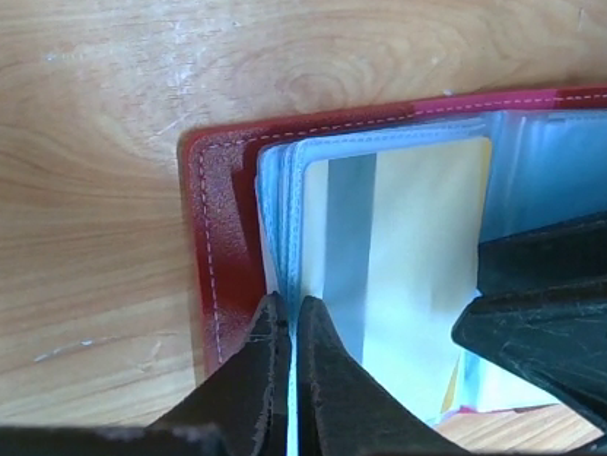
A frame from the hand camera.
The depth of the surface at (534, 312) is 145 millimeters.
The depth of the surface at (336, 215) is 145 millimeters.
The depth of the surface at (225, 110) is 135 millimeters.
